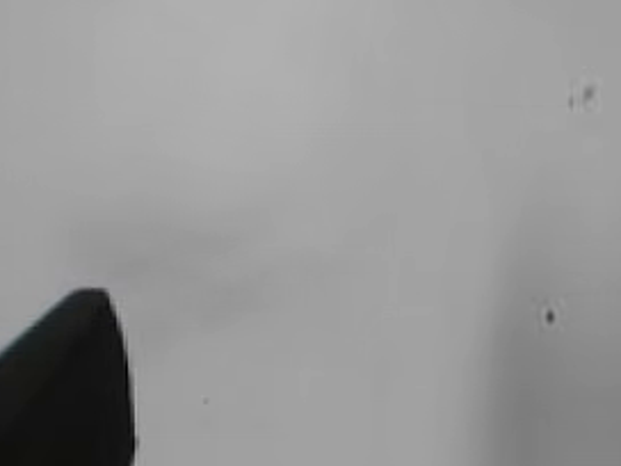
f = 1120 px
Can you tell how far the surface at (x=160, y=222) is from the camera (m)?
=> 0.285 metres.
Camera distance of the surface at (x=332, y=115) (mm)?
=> Looks like 275 millimetres.
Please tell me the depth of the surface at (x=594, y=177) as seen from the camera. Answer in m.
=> 0.265 metres.
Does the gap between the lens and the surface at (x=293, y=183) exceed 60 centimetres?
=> No
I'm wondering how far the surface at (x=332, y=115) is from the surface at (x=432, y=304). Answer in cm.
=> 5.3 centimetres or so.
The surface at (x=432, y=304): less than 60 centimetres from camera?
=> Yes
